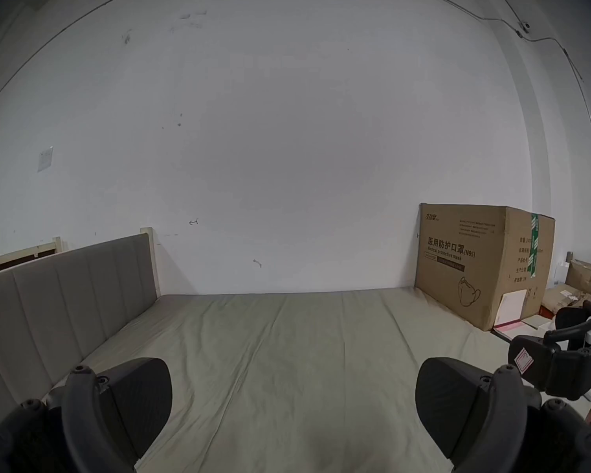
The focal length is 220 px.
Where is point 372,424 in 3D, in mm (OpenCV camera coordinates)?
(163, 384, 335)

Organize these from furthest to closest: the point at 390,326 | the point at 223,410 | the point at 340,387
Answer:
the point at 390,326, the point at 340,387, the point at 223,410

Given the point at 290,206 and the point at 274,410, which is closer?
the point at 274,410

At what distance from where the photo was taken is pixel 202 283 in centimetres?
112.7

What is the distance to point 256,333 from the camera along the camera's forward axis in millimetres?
734

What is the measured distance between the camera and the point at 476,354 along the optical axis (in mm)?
496

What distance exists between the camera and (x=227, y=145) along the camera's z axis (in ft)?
3.479

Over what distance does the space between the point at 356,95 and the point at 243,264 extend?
1117 mm

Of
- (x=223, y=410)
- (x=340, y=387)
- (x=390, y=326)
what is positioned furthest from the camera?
(x=390, y=326)

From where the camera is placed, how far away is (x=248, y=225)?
111.5 cm

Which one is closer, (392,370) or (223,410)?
(223,410)

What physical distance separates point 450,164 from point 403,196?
17.14 inches

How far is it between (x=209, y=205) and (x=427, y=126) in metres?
1.340

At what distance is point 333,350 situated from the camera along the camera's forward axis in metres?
0.622

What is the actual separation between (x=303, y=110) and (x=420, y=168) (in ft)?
2.382

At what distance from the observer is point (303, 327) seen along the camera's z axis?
0.782 m

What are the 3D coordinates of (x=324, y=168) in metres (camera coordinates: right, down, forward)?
(0.149, -0.351, 1.110)

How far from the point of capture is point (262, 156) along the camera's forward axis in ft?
3.545

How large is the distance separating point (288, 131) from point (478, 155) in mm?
1292

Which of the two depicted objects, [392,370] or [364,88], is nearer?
[392,370]

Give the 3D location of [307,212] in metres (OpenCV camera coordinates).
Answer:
(0.061, -0.122, 1.130)

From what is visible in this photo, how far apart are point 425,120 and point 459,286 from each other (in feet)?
3.200

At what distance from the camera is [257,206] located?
110.7 cm
